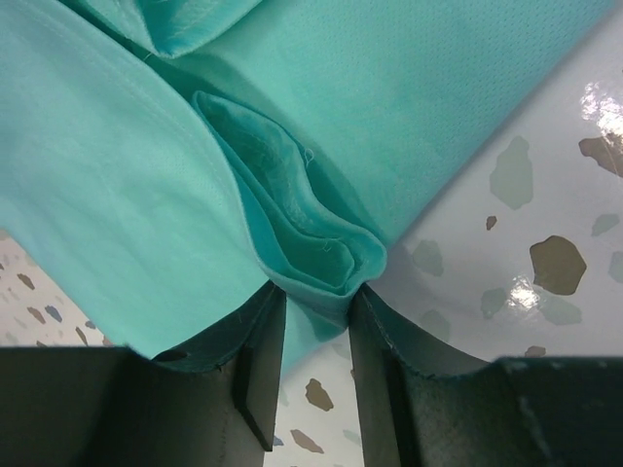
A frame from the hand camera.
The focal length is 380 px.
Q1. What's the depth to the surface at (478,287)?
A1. 0.139 m.

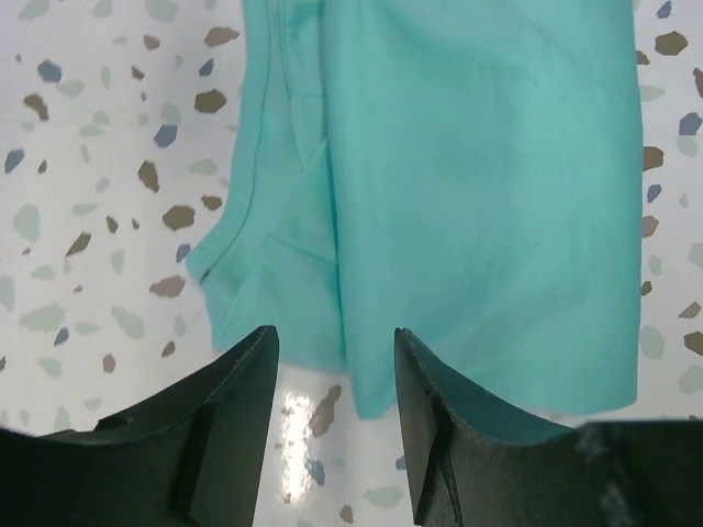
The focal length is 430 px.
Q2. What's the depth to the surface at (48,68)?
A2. 0.253 m.

